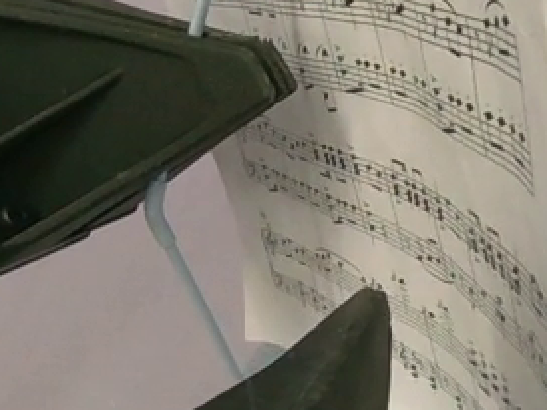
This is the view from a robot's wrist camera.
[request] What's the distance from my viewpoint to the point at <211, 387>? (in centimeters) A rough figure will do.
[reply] 88 centimeters.
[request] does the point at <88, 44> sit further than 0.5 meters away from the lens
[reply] No.
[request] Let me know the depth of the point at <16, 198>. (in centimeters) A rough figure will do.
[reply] 23 centimeters.
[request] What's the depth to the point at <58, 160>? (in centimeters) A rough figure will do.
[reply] 22 centimeters.
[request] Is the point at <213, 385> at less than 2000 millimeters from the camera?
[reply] Yes.
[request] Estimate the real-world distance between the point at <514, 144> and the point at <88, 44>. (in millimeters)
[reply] 114 millimeters.
